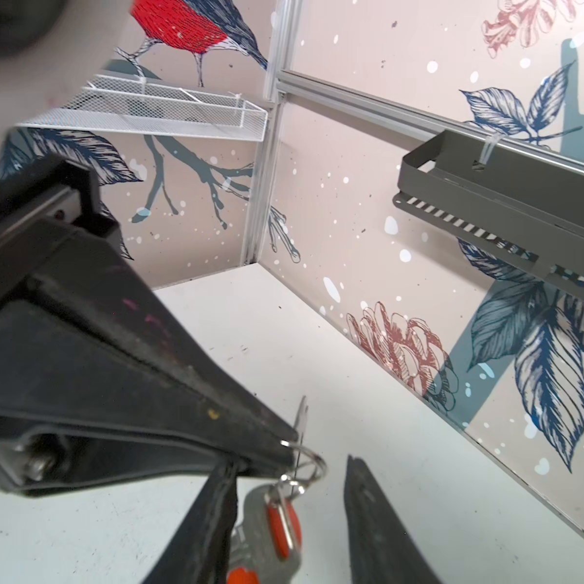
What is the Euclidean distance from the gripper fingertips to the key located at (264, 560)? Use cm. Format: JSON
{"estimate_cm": 3.1}
